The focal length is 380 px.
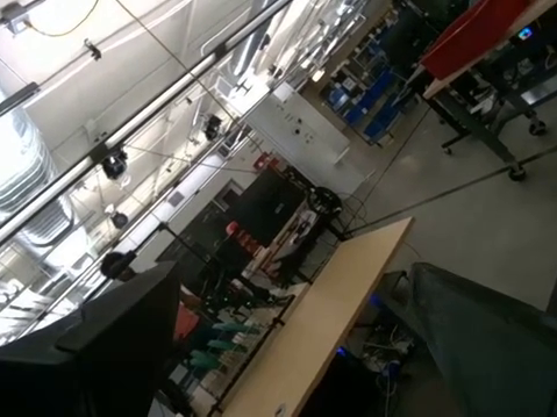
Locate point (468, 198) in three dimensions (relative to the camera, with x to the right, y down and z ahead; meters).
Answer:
(1.677, -0.092, 3.398)

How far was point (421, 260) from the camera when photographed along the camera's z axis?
10.681ft

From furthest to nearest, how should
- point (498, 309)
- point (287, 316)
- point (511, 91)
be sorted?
point (511, 91) → point (287, 316) → point (498, 309)

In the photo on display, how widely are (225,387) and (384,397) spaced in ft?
3.26

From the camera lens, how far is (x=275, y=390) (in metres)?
1.75

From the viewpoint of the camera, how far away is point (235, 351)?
226.5 centimetres

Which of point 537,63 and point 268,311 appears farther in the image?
point 537,63

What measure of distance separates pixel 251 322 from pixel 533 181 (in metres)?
2.26

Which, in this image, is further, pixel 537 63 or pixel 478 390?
pixel 537 63

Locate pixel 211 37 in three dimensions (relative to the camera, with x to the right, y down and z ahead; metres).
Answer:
(-0.759, -1.917, 4.198)

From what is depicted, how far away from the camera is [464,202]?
336.7cm

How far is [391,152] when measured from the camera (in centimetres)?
602.3

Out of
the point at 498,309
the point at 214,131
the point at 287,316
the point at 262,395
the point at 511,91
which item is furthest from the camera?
the point at 214,131

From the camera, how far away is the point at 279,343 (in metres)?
2.14

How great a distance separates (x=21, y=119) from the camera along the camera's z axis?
2.08 m

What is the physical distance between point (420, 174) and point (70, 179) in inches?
155.23

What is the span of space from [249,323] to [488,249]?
1.72 m

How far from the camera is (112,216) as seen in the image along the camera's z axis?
467.8 centimetres

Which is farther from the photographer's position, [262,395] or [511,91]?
[511,91]

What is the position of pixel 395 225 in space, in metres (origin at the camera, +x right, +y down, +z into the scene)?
(0.632, 0.095, 2.060)

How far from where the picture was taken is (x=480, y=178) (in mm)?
3452

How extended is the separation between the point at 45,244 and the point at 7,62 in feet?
6.06

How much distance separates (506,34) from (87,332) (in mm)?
2753
